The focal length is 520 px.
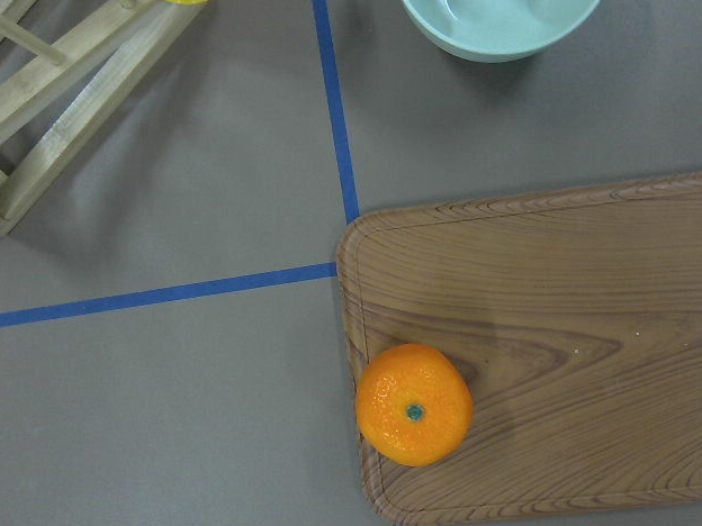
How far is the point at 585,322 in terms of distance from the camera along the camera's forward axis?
343 mm

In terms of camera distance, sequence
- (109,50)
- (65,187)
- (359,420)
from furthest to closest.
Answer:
1. (65,187)
2. (109,50)
3. (359,420)

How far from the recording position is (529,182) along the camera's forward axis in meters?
0.357

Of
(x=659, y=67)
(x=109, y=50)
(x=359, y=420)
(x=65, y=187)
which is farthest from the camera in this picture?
(x=65, y=187)

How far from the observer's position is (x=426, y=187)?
0.361 metres

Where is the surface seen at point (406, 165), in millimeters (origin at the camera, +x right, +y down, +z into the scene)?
(39, -67, 362)

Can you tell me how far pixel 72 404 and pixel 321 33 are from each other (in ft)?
1.037

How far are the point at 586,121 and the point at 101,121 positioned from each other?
13.25 inches

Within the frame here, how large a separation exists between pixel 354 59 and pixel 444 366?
219 mm

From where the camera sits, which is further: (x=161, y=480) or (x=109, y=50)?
(x=161, y=480)

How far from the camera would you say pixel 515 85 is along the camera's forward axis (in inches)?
14.12

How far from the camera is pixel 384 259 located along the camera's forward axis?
13.88 inches

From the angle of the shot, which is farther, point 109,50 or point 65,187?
point 65,187

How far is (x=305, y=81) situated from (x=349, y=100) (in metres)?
0.034

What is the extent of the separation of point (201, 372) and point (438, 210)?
0.651 feet

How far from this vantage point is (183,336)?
0.369 meters

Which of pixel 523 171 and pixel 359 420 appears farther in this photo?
pixel 523 171

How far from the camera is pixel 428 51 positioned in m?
0.363

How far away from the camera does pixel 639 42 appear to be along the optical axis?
35.4 cm

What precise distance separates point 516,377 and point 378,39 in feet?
0.819

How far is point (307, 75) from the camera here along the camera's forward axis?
368 mm

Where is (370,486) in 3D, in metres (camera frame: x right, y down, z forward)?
(0.013, 0.150, 0.351)

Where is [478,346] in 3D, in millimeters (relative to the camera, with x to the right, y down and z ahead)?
(85, 56, 348)
